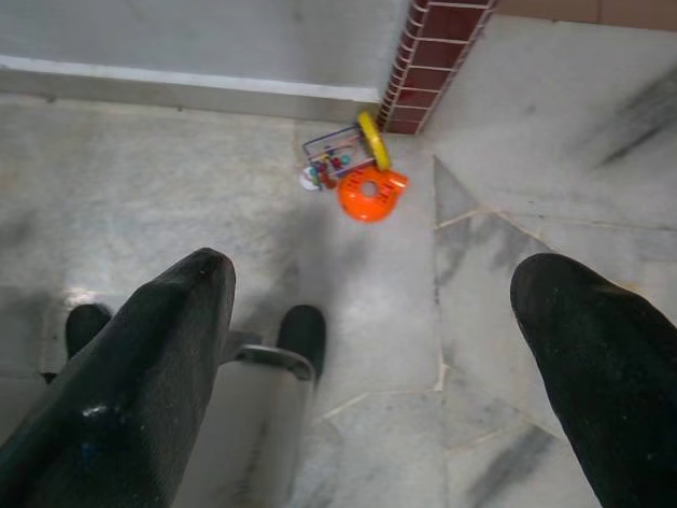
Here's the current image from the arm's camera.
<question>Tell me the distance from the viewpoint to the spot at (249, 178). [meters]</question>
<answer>0.646 meters.</answer>
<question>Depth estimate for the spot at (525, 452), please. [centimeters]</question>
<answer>62.9 centimeters from the camera.</answer>
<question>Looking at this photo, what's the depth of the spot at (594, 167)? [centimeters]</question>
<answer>Its depth is about 66.9 centimeters.</answer>
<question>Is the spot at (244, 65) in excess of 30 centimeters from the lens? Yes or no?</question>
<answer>yes</answer>
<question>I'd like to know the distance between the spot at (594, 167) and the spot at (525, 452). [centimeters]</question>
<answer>It's about 44.3 centimeters.</answer>
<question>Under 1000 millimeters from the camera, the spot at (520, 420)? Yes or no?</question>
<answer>yes</answer>
